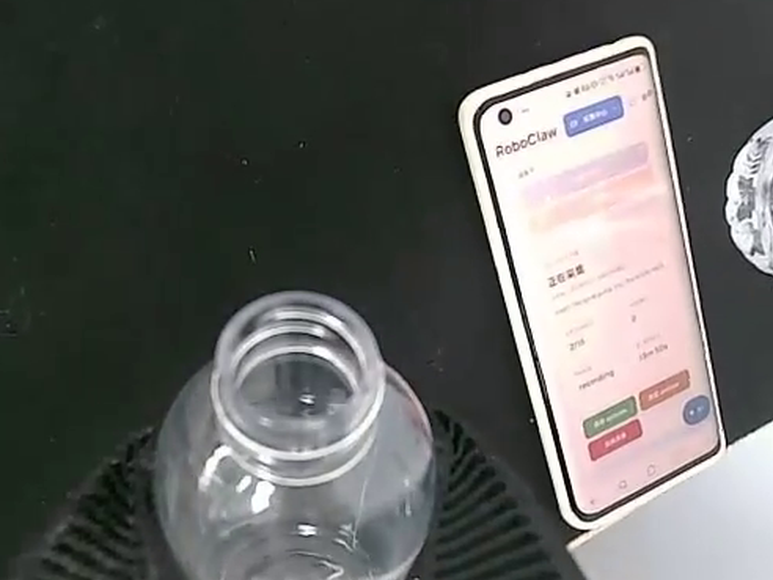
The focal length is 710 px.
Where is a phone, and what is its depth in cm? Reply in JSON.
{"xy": [594, 274], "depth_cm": 24.4}
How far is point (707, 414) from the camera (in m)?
0.270
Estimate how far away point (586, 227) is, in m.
0.240
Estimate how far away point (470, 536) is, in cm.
10.2
